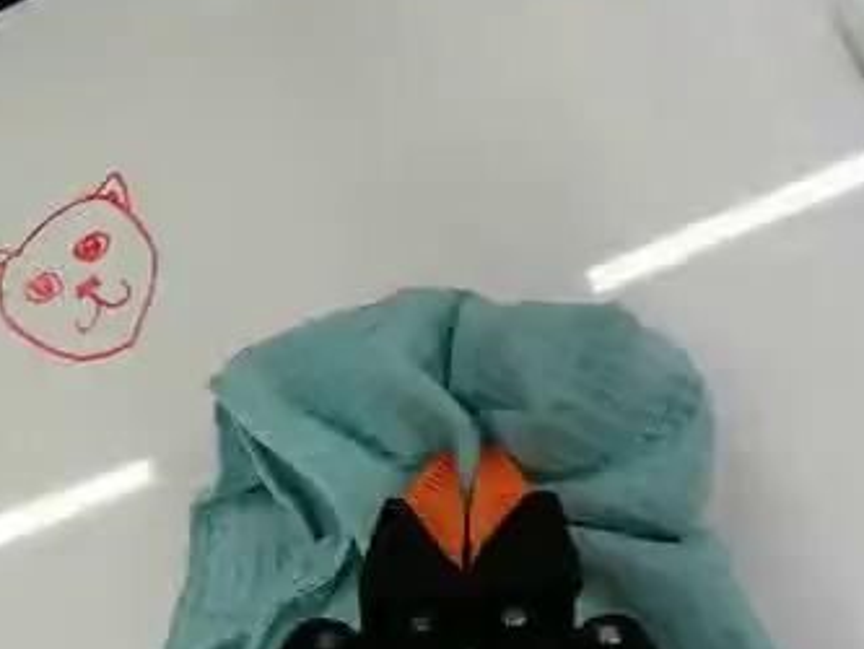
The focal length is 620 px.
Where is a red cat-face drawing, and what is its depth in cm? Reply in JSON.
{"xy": [79, 284], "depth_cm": 27.1}
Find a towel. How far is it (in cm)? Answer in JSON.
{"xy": [338, 406], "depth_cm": 19.5}
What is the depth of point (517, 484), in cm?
16.8
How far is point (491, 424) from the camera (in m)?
0.18
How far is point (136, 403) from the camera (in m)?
0.25
